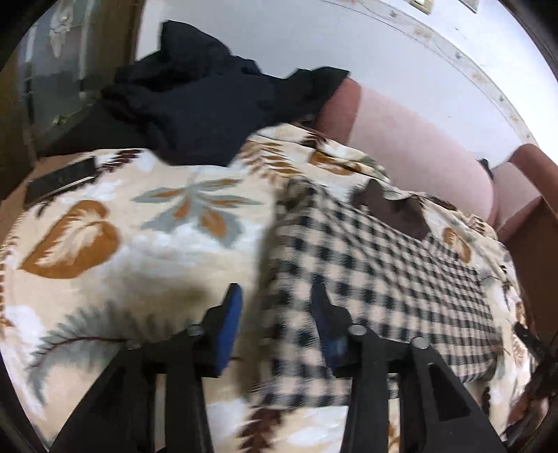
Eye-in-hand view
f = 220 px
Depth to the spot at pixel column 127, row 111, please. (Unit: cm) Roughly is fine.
29 centimetres
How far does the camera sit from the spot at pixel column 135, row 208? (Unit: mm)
222 millimetres
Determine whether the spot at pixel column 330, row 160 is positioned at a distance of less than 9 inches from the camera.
no
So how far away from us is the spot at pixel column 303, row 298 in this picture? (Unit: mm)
167 millimetres
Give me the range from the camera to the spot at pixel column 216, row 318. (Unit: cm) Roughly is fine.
9 centimetres
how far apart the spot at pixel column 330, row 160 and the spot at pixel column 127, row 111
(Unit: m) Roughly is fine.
0.44 metres
